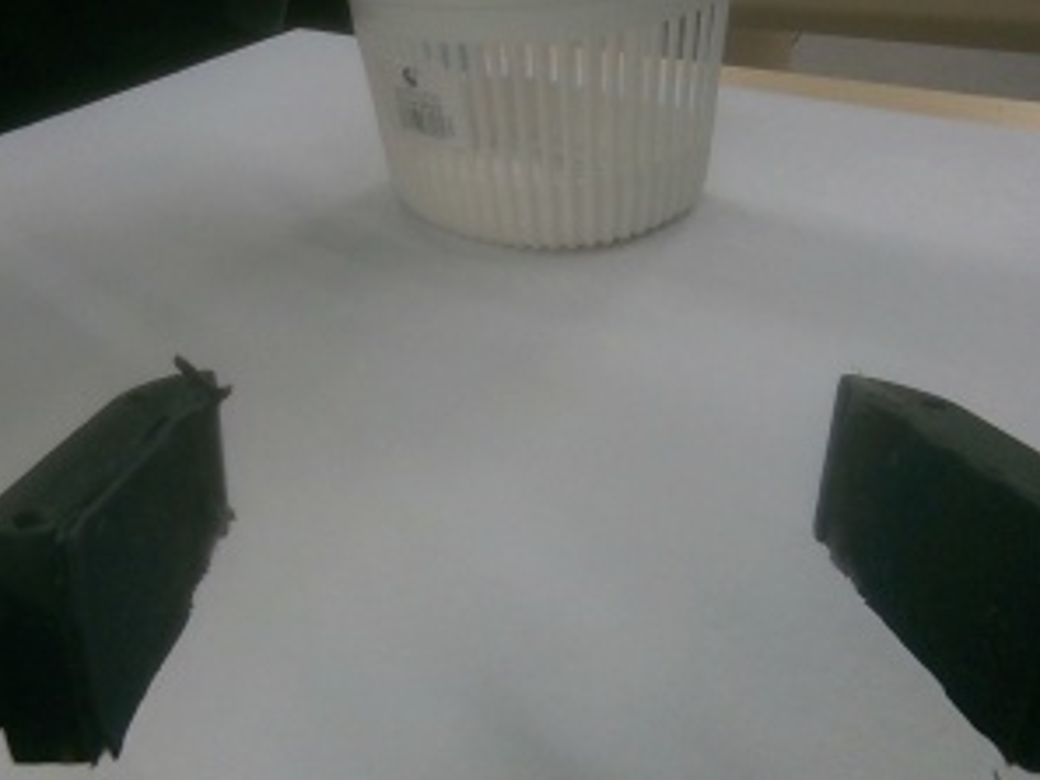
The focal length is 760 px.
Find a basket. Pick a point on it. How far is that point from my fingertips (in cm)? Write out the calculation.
Where the fingertips would meet: pixel (510, 418), depth ≈ 11.2 cm
Basket: pixel (551, 99), depth ≈ 26.4 cm
Forward = object depth − fingertip depth = 26.4 − 11.2 = 15.2 cm
Right of the fingertips ≈ 2.7 cm
Down from the fingertips ≈ -10.0 cm
Straight-line distance = √(forward² + right² + down²) = √(15.2² + 2.7² + (-10.0)²) = 18.4 cm
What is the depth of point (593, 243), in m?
0.296
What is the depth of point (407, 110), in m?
0.294
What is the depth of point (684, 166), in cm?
29.2
